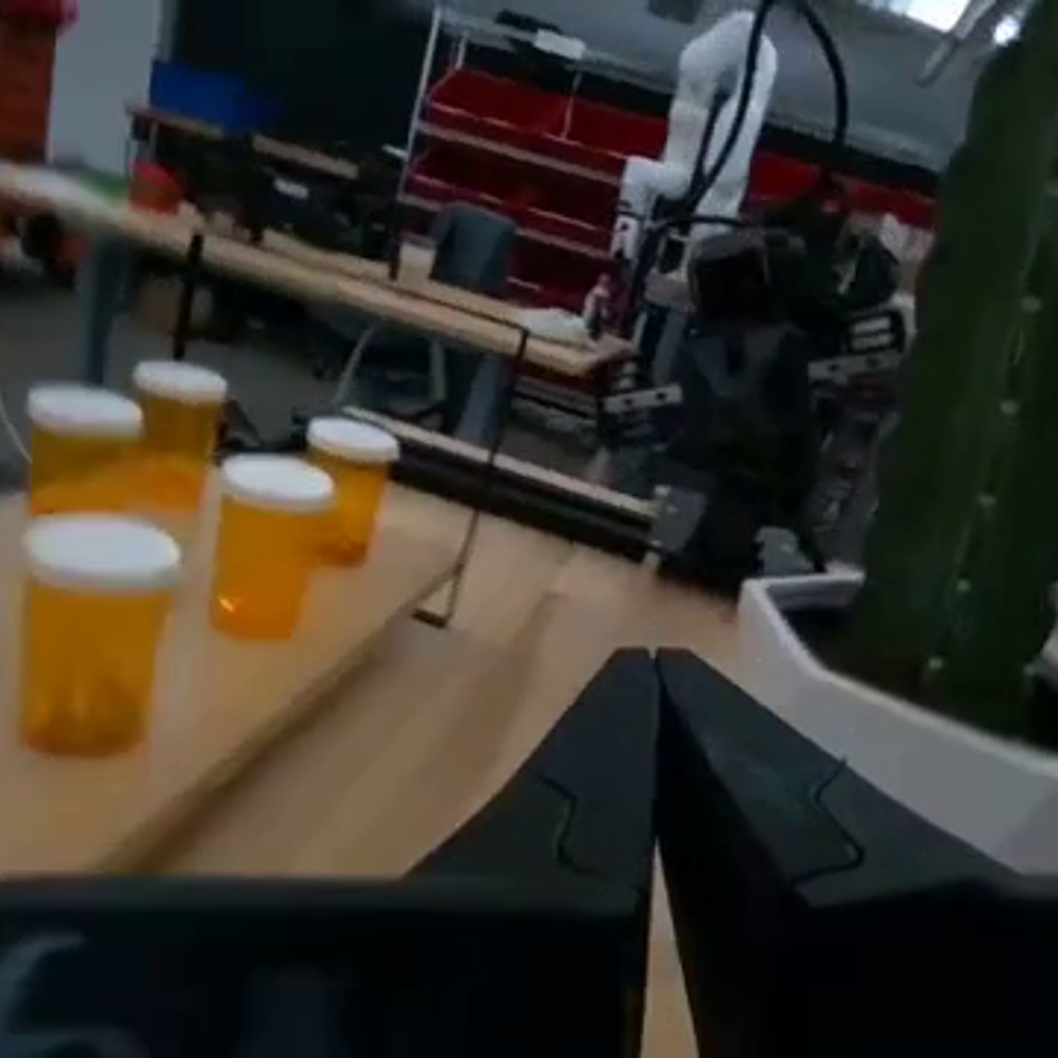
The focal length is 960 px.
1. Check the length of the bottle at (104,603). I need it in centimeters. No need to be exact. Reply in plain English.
Along its longest axis, the bottle at (104,603) measures 8 centimeters.
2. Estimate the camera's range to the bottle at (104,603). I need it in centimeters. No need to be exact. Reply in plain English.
The bottle at (104,603) appears at a camera distance of 28 centimeters.
